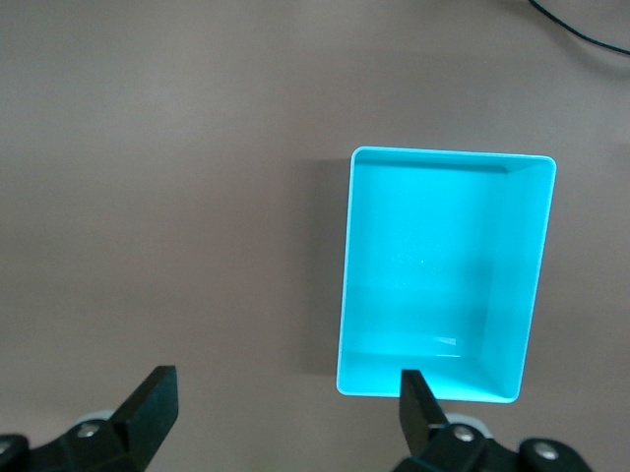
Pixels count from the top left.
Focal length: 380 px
Q1. Question for the scene: gripper goes 600 mm ahead in its facing direction — is the turquoise bin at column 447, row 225 still beyond it?
A1. no

Q2. What left/right and up/down correction puts the turquoise bin dead ahead of the jaws? [millimetres] Roughly is fine.
A2. 204 mm right, then 31 mm up

